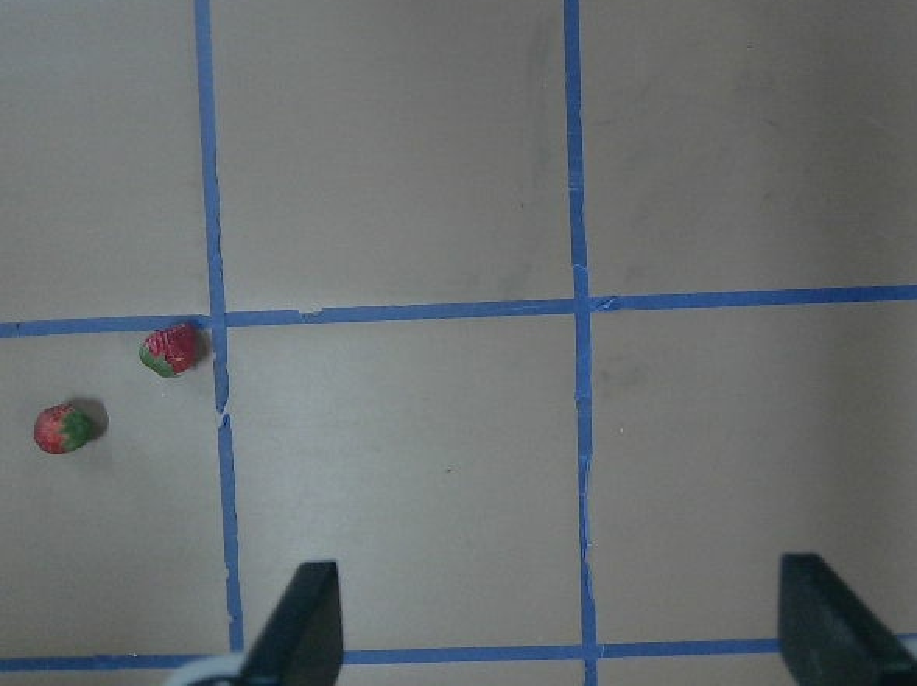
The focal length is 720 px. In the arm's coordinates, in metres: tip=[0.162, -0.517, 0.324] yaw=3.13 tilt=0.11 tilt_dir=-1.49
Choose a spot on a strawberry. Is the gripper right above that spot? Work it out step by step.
Strawberry: at (64, 428)
Spot straight below the gripper: (529, 402)
Gap right in the picture ≈ -0.300 m
Gap up in the picture ≈ -0.006 m
Picture right, in the arm's axes = (cos(yaw), sin(yaw)) = (cos(3.13), sin(3.13)) = (-1.000, 0.012)
Picture up, in the arm's axes = (-sin(yaw), cos(yaw)) = (-0.012, -1.000)
Move = gap right × picture right + gap up × picture up = -0.300 × (-1.000, 0.012) + (-0.006) × (-0.012, -1.000) = (0.300, 0.002) m
New position = tip + move = (0.162, -0.517) + (0.300, 0.002) = (0.462, -0.515) m
Length of the move = √(0.300² + 0.002²) = 0.300 m
Lined up (within 0.02 m)? 0.300 ≥ 0.02, so no
